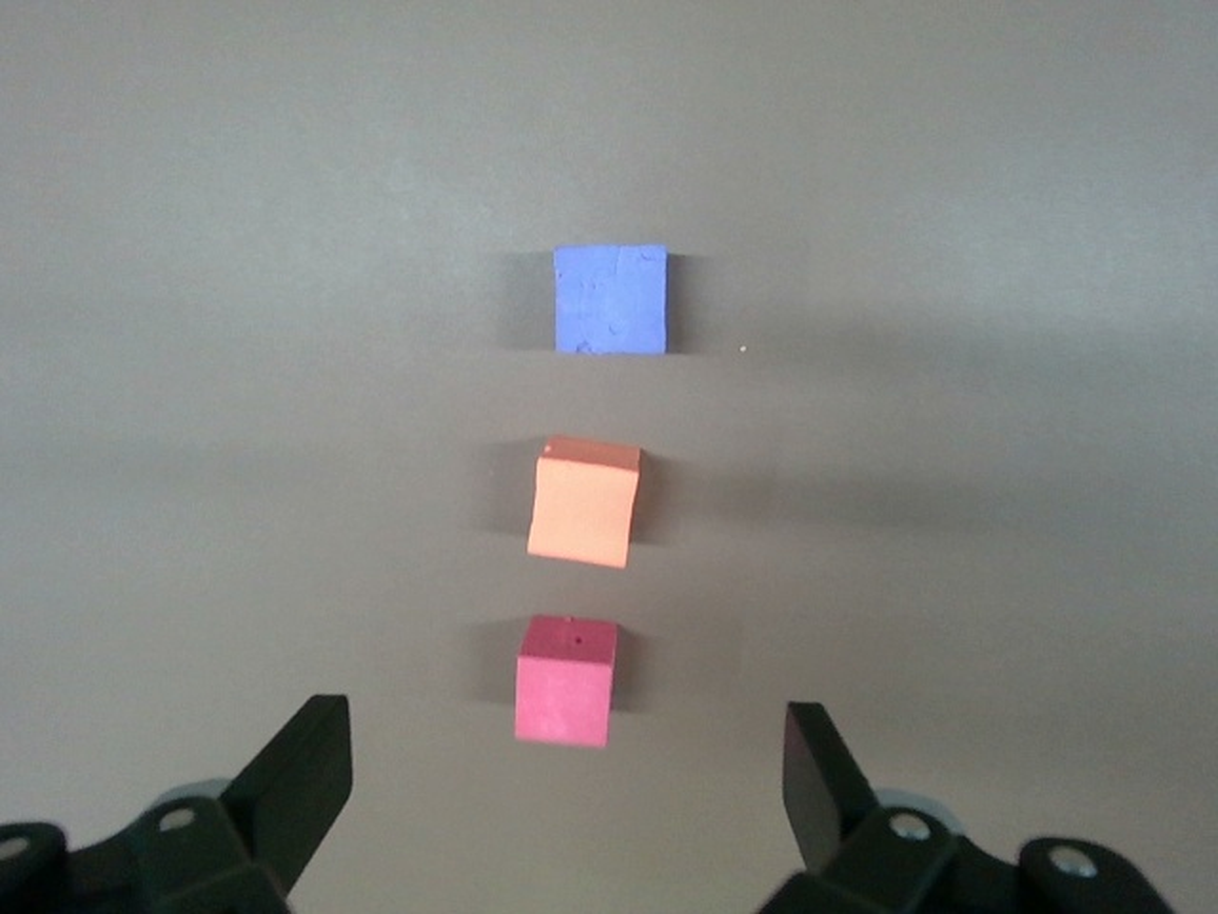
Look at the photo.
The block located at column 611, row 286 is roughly 2.4 in across.
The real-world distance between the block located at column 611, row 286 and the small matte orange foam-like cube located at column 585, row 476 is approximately 4.3 in.
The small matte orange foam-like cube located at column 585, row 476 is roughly 2.3 in across.
